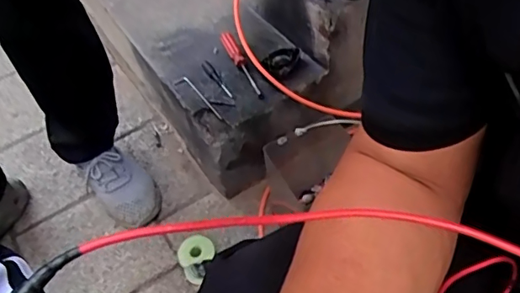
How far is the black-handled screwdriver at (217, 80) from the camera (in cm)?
98.5
